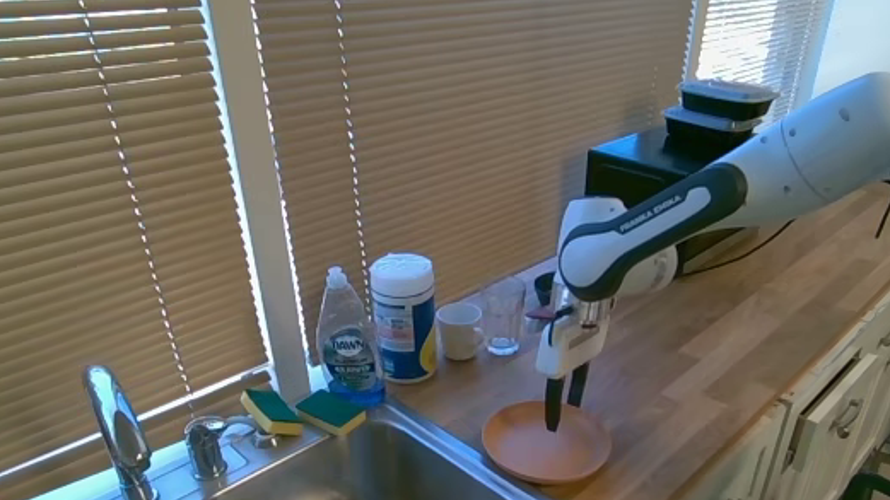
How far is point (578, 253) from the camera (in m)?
0.867
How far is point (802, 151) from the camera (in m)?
0.717
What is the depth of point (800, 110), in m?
0.735
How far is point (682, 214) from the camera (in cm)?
78.4
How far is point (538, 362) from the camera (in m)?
0.980
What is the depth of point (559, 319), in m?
0.975
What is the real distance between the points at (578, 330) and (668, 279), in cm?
14.8
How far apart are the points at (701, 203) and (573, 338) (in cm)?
29.8
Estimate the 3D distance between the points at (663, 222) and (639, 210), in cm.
3.4
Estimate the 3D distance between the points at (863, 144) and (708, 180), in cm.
15.0
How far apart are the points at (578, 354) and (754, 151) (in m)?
0.387
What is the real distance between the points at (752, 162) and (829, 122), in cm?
8.2
